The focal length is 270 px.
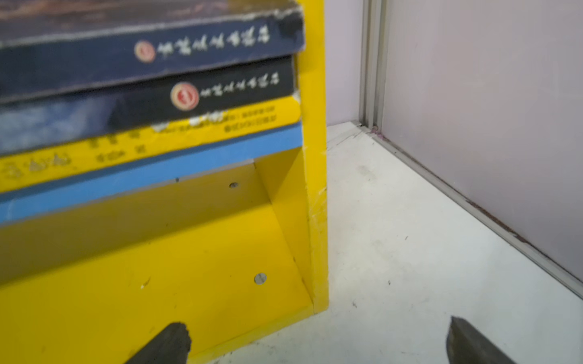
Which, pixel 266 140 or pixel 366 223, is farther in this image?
pixel 366 223

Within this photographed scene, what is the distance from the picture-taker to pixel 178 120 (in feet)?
0.316

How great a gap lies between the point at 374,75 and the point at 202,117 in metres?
0.411

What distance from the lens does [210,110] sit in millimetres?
98

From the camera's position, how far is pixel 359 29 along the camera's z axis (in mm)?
425

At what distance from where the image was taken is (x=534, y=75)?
234mm

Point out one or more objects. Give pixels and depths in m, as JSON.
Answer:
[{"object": "yellow book", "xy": [141, 141], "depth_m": 0.096}, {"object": "black book", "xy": [141, 108], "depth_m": 0.090}]

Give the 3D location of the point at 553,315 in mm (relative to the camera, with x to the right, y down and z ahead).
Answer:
(189, 91, 180)

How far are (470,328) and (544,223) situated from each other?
264 mm

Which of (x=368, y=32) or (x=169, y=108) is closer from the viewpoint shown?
(x=169, y=108)

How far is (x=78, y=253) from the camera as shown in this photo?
0.257 meters

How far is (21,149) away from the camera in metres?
0.085

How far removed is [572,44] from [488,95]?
8.1 cm

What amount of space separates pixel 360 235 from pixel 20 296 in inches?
10.95

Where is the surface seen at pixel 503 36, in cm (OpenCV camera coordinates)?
(21.3, -13.7, 25.2)

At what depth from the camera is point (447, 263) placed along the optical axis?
0.731 ft

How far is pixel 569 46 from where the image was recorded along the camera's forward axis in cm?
20.5

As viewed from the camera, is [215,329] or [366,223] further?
[366,223]
